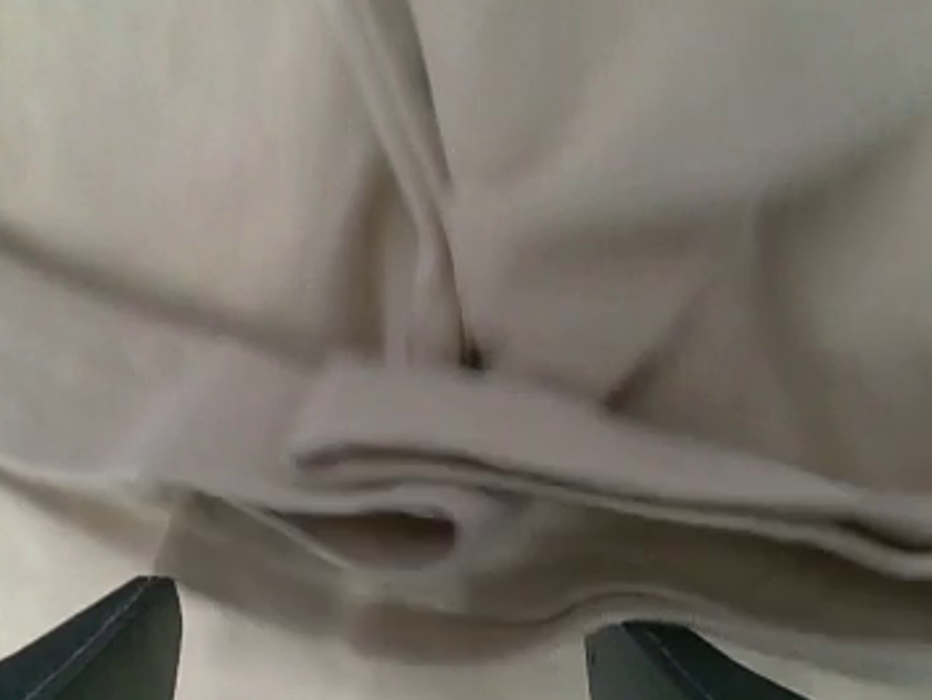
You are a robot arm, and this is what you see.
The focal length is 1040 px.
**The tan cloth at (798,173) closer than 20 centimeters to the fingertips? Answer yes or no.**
Yes.

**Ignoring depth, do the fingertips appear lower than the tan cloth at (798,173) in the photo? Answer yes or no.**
Yes.

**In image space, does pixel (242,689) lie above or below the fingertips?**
Below.

